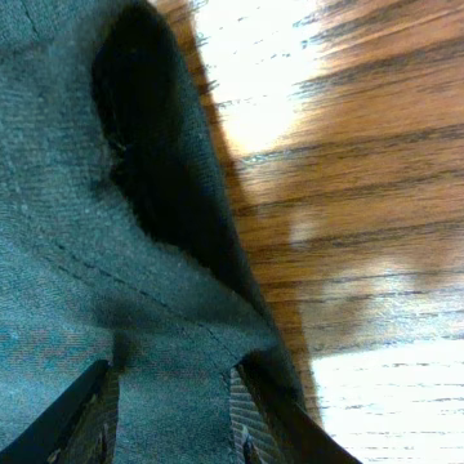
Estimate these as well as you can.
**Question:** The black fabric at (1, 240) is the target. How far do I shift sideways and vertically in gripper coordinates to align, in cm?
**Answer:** left by 3.6 cm, up by 3.2 cm

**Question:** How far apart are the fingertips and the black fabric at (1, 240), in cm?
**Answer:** 4.9 cm

